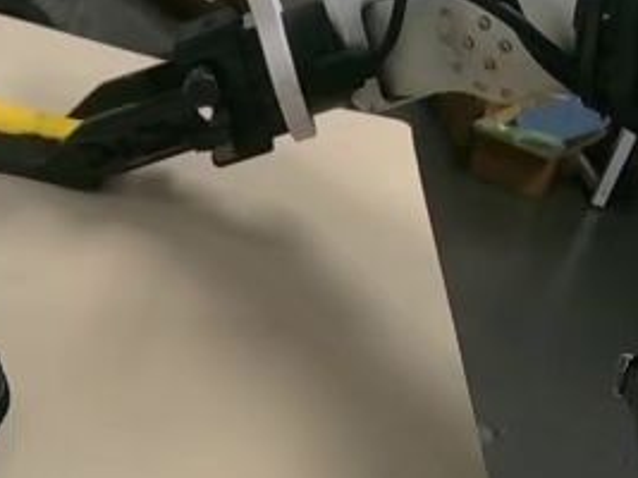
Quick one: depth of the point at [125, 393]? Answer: 31.6 centimeters
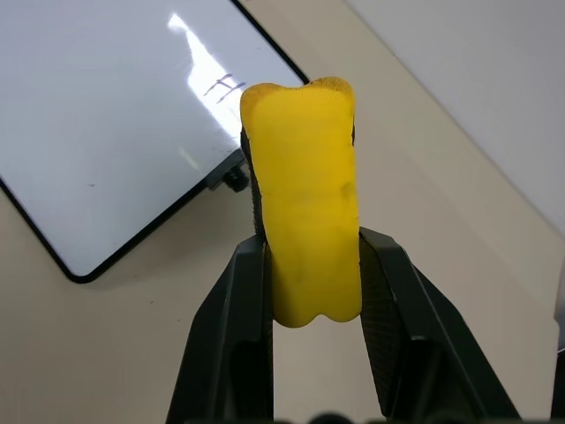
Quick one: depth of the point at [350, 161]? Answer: 8.8 centimeters
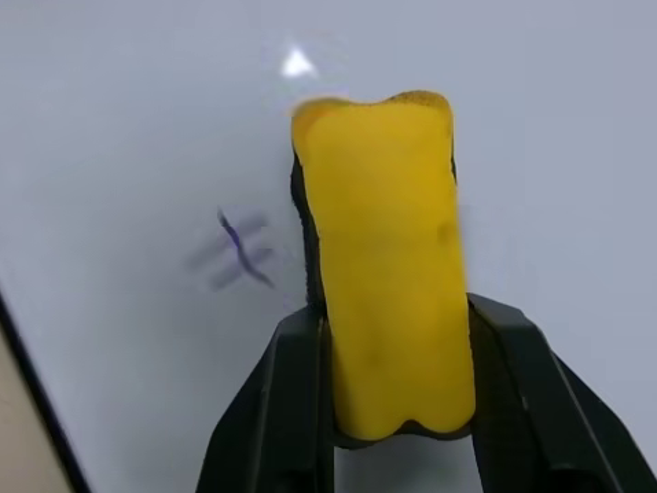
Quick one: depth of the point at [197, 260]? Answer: 14.5 centimeters
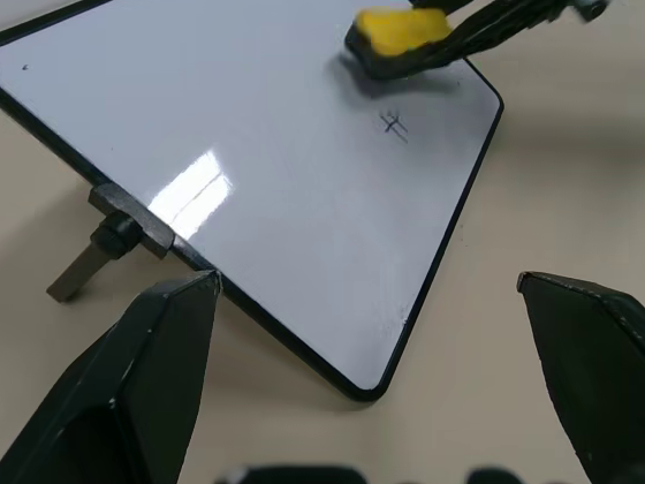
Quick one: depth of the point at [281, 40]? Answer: 22.8 centimeters
